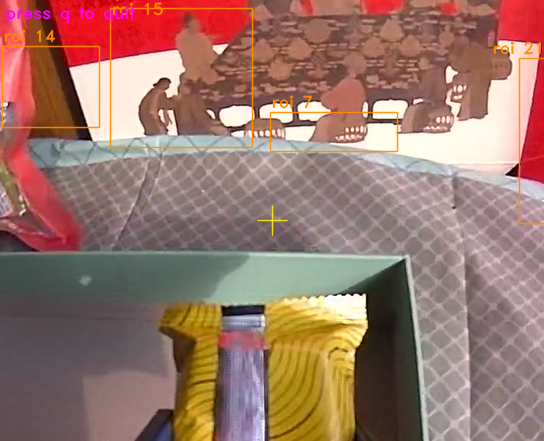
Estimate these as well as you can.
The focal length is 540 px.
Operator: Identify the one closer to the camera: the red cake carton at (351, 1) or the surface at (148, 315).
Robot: The surface at (148, 315).
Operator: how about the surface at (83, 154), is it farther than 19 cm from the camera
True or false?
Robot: True.
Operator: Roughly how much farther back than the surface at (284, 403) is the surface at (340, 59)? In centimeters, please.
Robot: 24.4 cm.
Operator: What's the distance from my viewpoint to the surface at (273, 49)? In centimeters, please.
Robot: 36.6 cm.
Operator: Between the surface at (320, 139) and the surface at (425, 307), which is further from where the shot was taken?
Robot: The surface at (320, 139).
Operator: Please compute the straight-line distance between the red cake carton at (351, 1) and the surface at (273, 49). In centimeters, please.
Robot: 6.5 cm.
